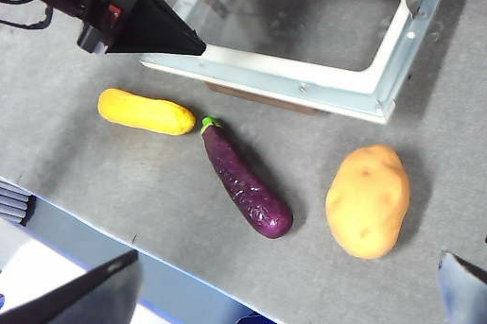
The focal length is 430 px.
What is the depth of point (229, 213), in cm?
42.6
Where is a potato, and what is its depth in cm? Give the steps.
Position in the image: (370, 192)
Edges: (349, 252), (386, 146)
Size in the image = √((386 - 349)² + (252 - 146)²) = 112 px
Physical size ≈ 8.9 cm
Depth = focal length · physical size / size in the image = 430 · 8.9 / 112 = 34.2 cm
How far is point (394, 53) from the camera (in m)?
0.372
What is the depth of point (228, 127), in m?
0.460
